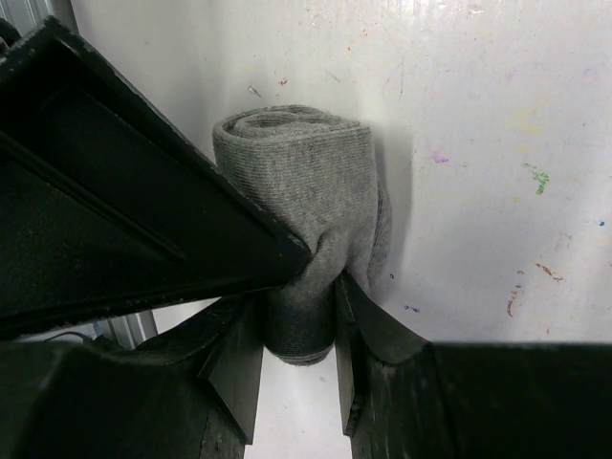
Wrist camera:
The range offset of pixel (124, 25) beyond pixel (528, 135) is 6.2 cm.
The actual distance between pixel (456, 304) and pixel (124, 25) is close to 18.9 cm.
Pixel (405, 44) appears at a camera distance of 11.6 cm.
